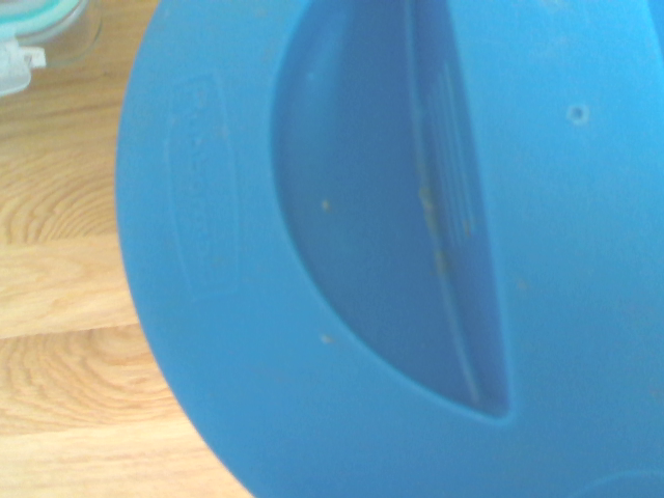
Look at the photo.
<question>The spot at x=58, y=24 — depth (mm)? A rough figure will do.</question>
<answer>314 mm</answer>
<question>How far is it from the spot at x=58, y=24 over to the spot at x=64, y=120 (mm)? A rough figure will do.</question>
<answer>59 mm</answer>
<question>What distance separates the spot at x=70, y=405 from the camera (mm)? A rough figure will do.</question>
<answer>326 mm</answer>
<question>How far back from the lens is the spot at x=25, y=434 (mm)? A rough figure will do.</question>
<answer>323 mm</answer>
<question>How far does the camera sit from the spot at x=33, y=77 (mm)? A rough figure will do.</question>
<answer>360 mm</answer>
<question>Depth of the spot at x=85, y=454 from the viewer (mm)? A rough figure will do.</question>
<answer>321 mm</answer>
